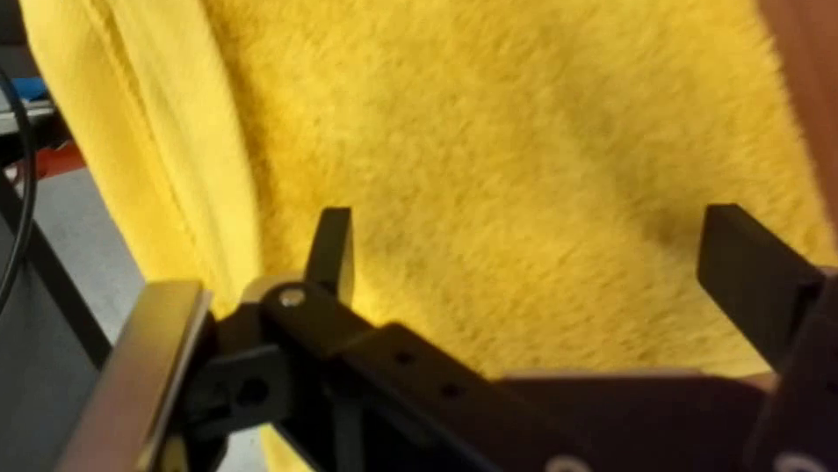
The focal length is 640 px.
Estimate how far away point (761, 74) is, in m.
0.17
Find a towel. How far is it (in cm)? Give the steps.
Location: (472, 59)
Edges: (61, 108), (791, 108)
Apparent size = 791 - 61 = 730 px
Actual size ≈ 19.4 cm
Distance from the camera = focal length * actual size / apparent size = 640 * 19.4 / 730 = 17.0 cm
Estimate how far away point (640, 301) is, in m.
0.18
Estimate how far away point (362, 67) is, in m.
0.18
